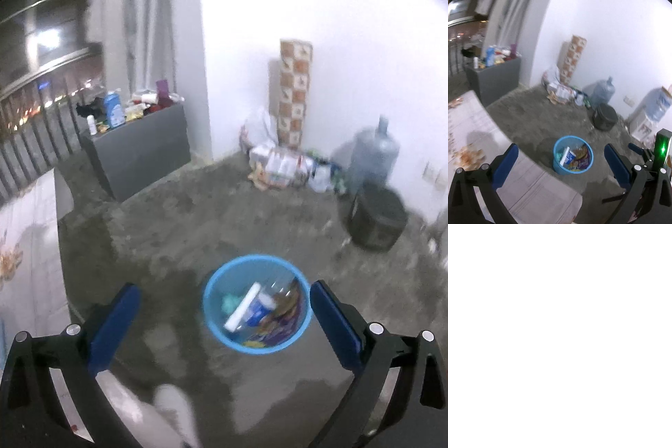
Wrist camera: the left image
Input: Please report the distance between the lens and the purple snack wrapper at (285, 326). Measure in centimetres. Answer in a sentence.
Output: The range from the camera to the purple snack wrapper at (285, 326) is 45.2 centimetres.
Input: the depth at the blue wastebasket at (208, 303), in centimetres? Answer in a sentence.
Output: Relative to the camera, the blue wastebasket at (208, 303) sits at a depth of 45.7 centimetres.
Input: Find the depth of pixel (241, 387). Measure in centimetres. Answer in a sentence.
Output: Pixel (241, 387) has a depth from the camera of 47.7 centimetres.
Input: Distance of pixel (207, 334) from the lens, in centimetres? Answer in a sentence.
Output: Pixel (207, 334) has a depth from the camera of 60.0 centimetres.
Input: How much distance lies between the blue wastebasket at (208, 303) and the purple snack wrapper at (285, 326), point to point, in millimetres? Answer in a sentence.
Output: Measured in 3D, the distance from the blue wastebasket at (208, 303) to the purple snack wrapper at (285, 326) is 194 millimetres.
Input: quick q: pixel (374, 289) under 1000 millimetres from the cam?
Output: yes
